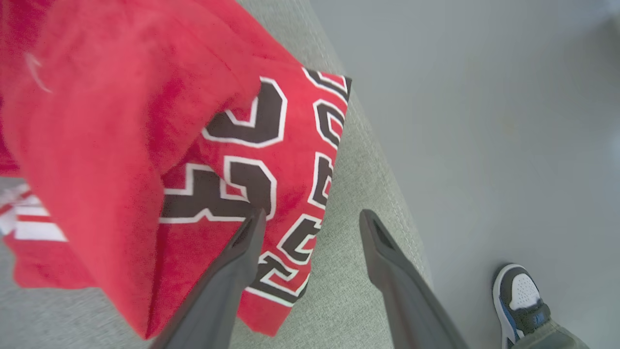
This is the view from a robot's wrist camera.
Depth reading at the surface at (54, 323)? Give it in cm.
About 12.7cm.
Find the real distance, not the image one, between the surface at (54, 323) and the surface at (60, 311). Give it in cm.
About 0.9cm.
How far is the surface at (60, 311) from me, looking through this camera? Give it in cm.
About 12.8cm.
